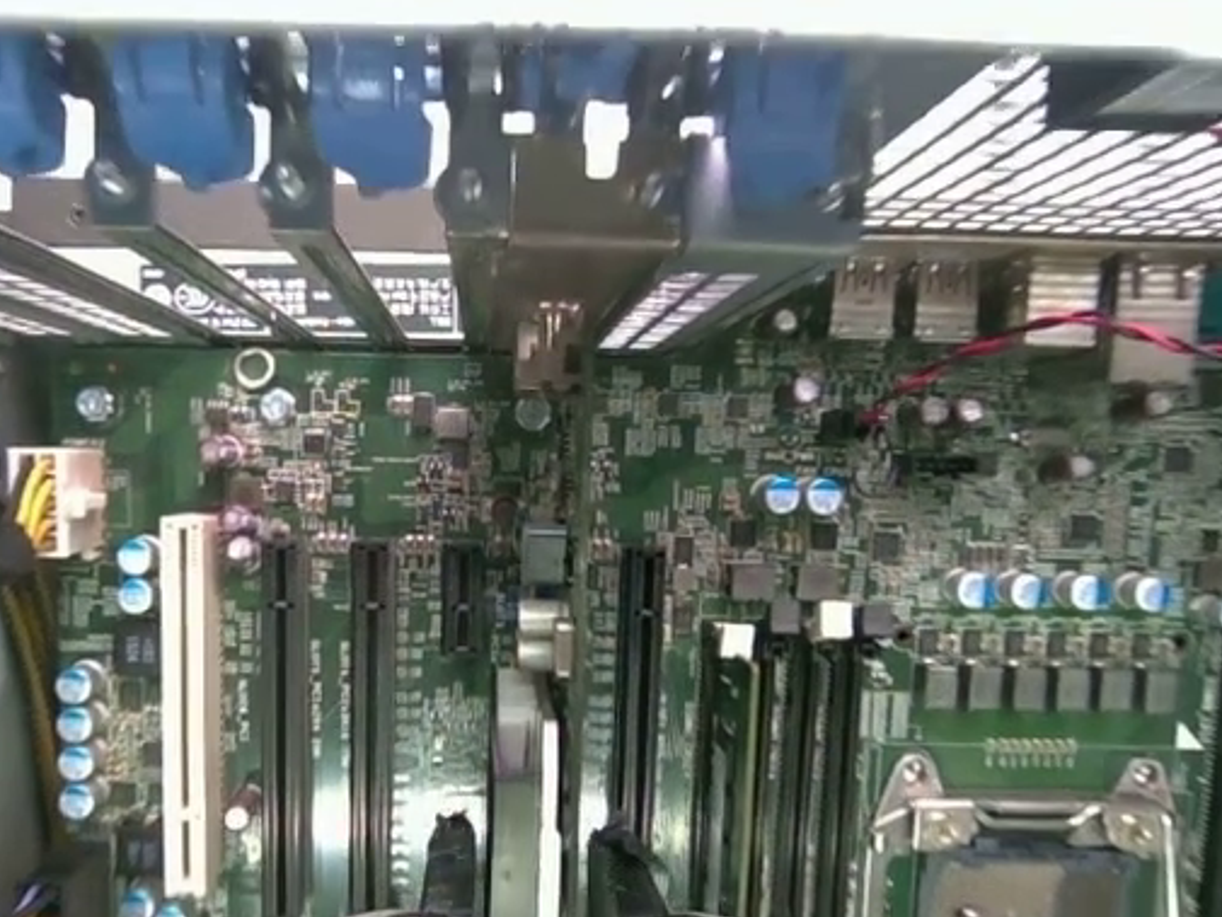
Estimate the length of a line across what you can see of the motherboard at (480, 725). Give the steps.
Real size: about 27.0 cm
Edge pixels: (65, 746), (1216, 688)
Apparent size = sqrt((1216 - 65)^2 + (746 - 688)^2) = 1152 px
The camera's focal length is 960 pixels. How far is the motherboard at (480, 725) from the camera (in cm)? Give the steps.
Distance from the camera = focal length * real size / apparent size = 960 * 27.0 / 1152 = 22.5 cm
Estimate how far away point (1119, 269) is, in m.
0.185
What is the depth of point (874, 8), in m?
0.066
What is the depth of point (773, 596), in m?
0.218
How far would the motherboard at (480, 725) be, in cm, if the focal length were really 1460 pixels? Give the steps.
Distance from the camera = focal length * real size / apparent size = 1460 * 27.0 / 1152 = 34.2 cm
